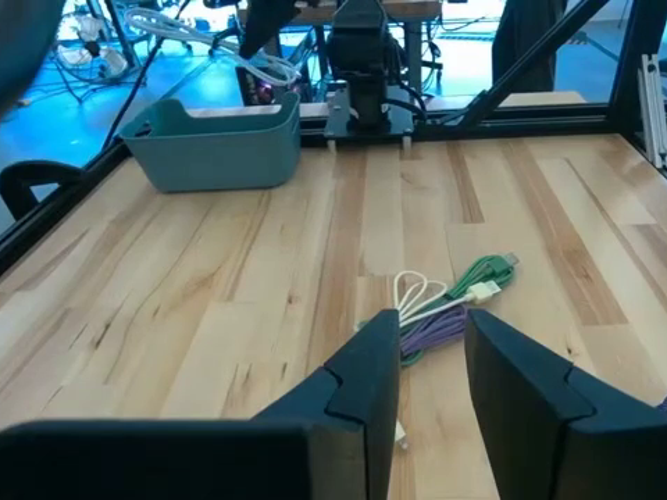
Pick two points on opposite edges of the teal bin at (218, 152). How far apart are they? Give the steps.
True span ≈ 20.2 cm
Edge pixels: (129, 149), (298, 138)
Span in pixels = √((298 - 129)² + (149 - 138)²) = 169 px
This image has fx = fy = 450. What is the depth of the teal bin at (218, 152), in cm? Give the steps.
Distance = focal length × true span / span in pixels = 450 × 20.2 / 169 = 53.8 cm
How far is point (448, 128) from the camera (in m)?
0.66
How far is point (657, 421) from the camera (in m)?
0.06
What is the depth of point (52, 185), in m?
0.59
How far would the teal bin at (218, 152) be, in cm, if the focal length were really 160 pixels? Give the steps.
Distance = focal length × true span / span in pixels = 160 × 20.2 / 169 = 19.1 cm
